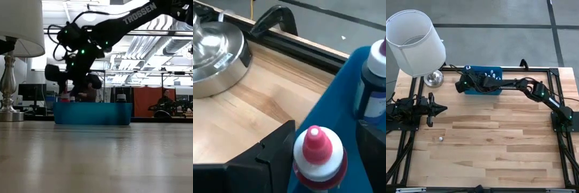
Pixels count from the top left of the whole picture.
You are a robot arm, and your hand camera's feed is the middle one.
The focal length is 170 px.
Q1. Measure the gap from the fingertips to the red-tipped food coloring bottle seen at (318,153).
[1] 1.4 centimeters
[2] 11.8 centimeters
[3] 2.8 centimeters
[4] 5.8 centimeters
A1. 3

